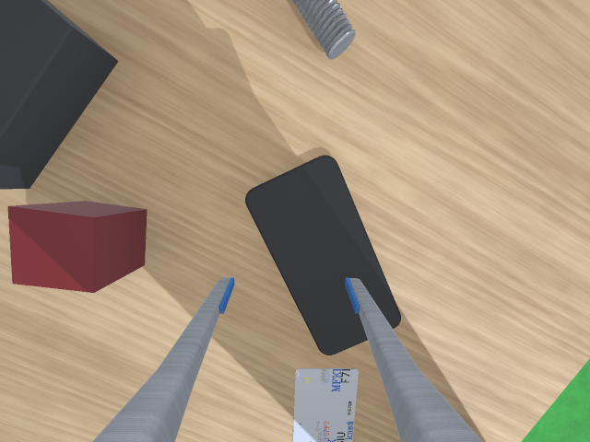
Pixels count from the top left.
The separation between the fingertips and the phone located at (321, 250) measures 43 millimetres.
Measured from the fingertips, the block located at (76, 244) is 118 millimetres away.
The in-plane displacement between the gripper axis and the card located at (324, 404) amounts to 29 millimetres right and 141 millimetres down.
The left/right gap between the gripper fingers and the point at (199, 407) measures 79 millimetres left.
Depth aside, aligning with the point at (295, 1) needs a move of 4 millimetres right and 152 millimetres up.
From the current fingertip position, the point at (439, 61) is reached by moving 104 millimetres right, 125 millimetres up and 76 millimetres forward.
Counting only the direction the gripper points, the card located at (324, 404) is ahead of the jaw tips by 11 millimetres.
